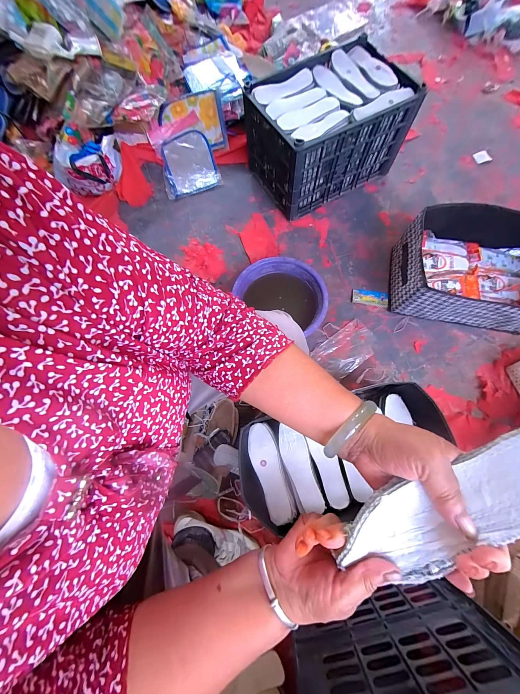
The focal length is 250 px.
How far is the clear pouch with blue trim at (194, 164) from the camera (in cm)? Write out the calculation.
Opposite edges: (179, 133), (197, 193)
True size ≈ 27.1 cm
Size in the image = √((197 − 179)² + (193 − 133)²) = 63 px
Distance = focal length × true size / size in the image = 250 × 27.1 / 63 = 107.5 cm
